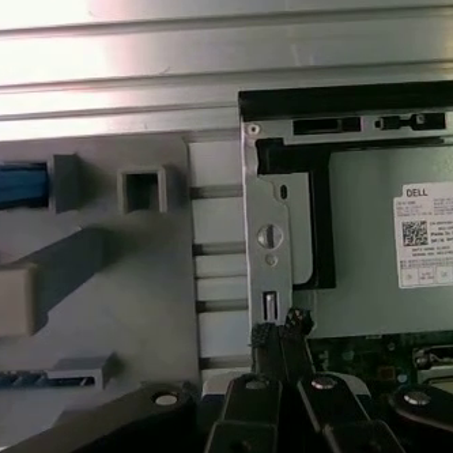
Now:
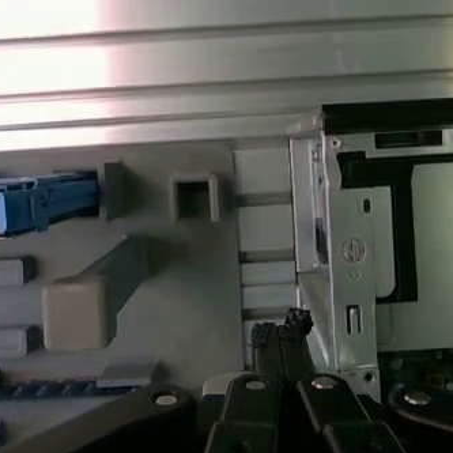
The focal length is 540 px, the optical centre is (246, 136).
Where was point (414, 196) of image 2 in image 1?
[331, 183]
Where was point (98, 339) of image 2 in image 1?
[25, 326]
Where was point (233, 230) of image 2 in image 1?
[187, 222]
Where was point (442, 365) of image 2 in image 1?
[394, 357]
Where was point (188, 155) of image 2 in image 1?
[142, 148]
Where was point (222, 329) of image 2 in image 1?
[176, 321]
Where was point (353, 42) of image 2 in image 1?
[307, 35]
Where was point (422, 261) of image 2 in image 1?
[343, 248]
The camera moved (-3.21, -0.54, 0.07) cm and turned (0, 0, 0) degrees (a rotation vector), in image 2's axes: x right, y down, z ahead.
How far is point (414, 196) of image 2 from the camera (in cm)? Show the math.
Match in image 1: (331, 183)
Lens distortion: small
Corrected for the turn = (331, 183) rotated by (0, 0, 0) degrees = (331, 183)
Disparity in x = 331 - 414 = -83 px
Pixels from centre = 331 - 246 = 85 px
Depth = (focal length × move right - pixels from centre × move ahead) / disparity = (540 × (-3.21) - 85 × 0.07) / (-83) = (-1733.4 - 5.95) / (-83) = -1739.35 / (-83) = 21.0 cm
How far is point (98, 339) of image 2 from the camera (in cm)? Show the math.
Match in image 1: (25, 326)
Lens distortion: small
Corrected for the turn = (25, 326) rotated by (0, 0, 0) degrees = (25, 326)
Disparity in x = 25 - 98 = -73 px
Pixels from centre = 25 - 246 = -221 px
Depth = (focal length × move right - pixels from centre × move ahead) / disparity = (540 × (-3.21) - (-221) × 0.07) / (-73) = (-1733.4 - (-15.47)) / (-73) = -1717.93 / (-73) = 23.5 cm
